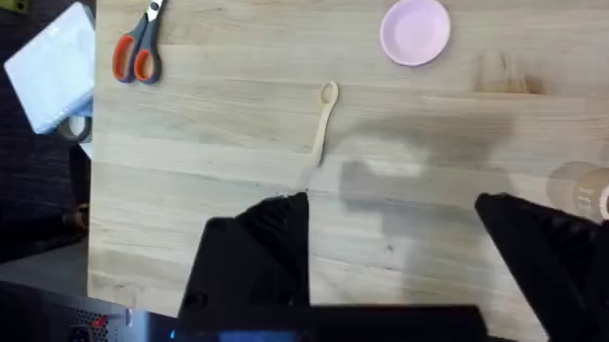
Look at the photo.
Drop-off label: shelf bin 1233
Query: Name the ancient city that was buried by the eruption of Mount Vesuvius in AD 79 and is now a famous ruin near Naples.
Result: The city was Pompeii.
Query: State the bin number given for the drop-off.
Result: Bin 1233
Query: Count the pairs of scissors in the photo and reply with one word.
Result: One
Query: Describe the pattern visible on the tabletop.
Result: Pale wood grain
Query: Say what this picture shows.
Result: A black gripper is above a light wooden table with a pair of scissors, a small wooden spoon and a round pink dish on it.
Query: How much extra depth does point (97, 264) have over the spoon at pixel (325, 121) (centimeters)? Return JSON.
Result: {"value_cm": 11.5}
Query: Tell me the distance between point (528, 189) and the spoon at pixel (325, 121). [centimeters] Return JSON.
Result: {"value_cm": 24.8}
